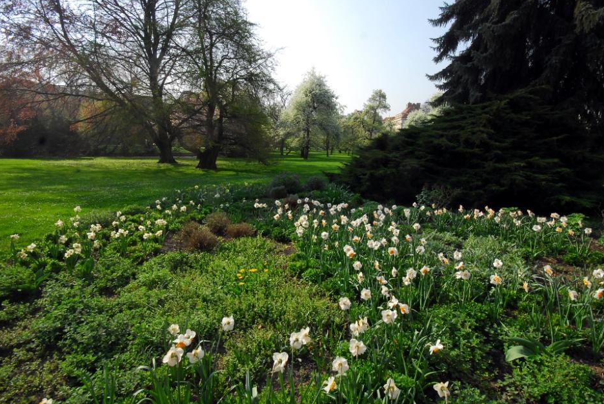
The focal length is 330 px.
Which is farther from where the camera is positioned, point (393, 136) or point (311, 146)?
point (311, 146)

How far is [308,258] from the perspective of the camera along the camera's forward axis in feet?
14.1

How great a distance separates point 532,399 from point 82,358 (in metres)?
3.18

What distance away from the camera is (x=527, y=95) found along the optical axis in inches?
316

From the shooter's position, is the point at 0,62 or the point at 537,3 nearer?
the point at 537,3

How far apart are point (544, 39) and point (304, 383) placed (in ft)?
40.9

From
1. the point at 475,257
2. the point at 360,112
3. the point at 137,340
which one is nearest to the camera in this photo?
the point at 137,340

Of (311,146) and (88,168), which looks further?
(311,146)

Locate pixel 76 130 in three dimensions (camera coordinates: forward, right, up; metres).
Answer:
(20.00, -13.63, 4.36)

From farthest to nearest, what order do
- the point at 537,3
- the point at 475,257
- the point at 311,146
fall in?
the point at 311,146, the point at 537,3, the point at 475,257

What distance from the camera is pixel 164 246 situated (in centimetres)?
533

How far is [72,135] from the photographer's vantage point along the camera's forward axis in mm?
26577

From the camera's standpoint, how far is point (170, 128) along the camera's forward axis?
20.1 meters

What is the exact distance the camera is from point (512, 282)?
3.38 m

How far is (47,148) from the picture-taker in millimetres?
29725

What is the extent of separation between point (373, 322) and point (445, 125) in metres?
7.57

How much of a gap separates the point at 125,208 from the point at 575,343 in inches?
297

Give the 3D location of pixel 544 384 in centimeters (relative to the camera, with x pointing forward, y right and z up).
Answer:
(209, 158, -119)

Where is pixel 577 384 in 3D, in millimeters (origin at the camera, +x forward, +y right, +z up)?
(2071, 1787, -1180)

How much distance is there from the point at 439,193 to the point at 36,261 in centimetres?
740

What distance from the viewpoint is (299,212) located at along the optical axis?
6562 millimetres

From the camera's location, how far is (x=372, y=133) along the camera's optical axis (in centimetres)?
5008

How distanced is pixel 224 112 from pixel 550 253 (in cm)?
1780
